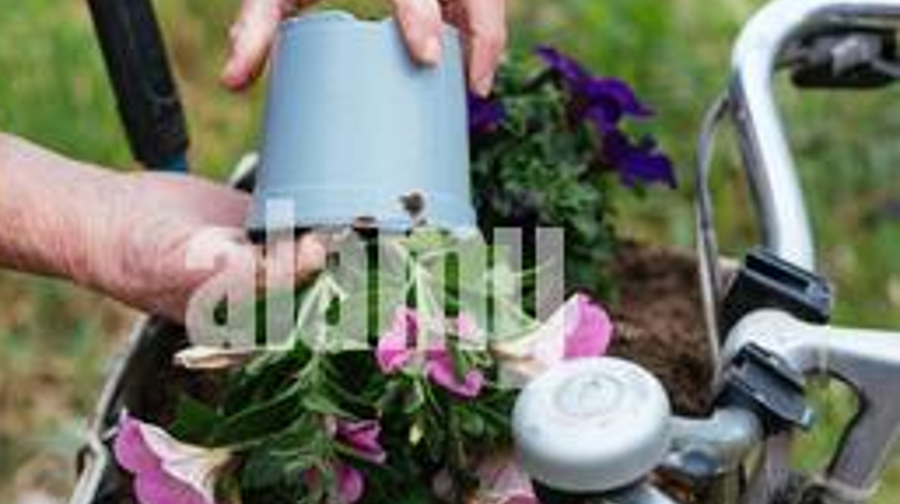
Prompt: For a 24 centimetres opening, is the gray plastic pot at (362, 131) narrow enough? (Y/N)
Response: Y

